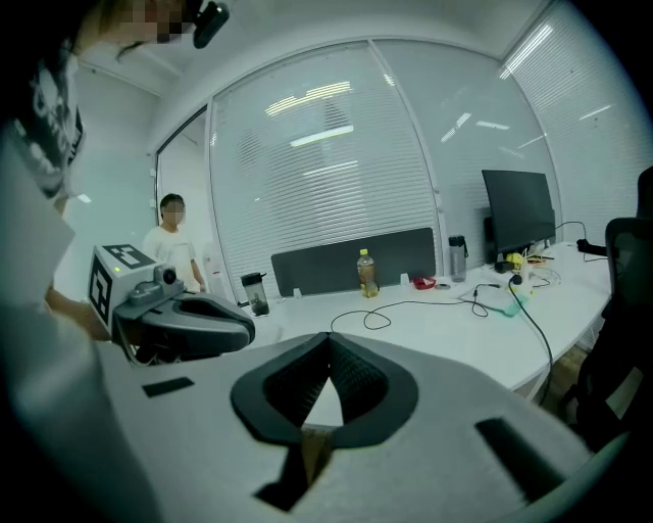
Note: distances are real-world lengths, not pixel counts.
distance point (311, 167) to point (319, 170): 4.8cm
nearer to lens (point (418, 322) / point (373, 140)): point (418, 322)
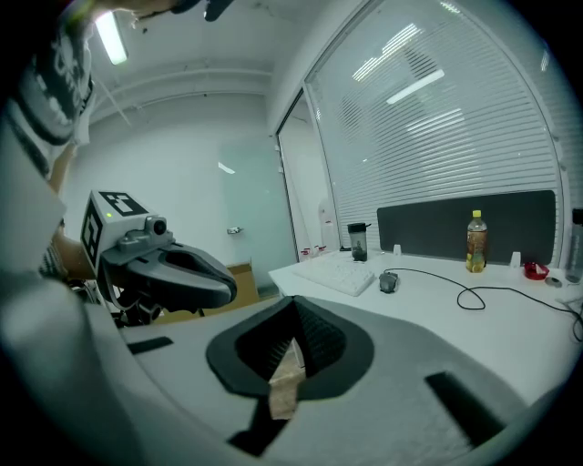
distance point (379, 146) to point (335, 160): 36.4cm
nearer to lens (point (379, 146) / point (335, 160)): point (379, 146)
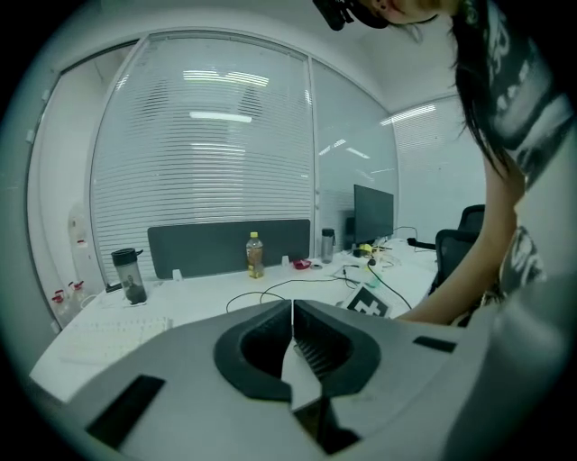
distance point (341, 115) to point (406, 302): 126.8cm
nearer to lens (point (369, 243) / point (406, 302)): point (406, 302)
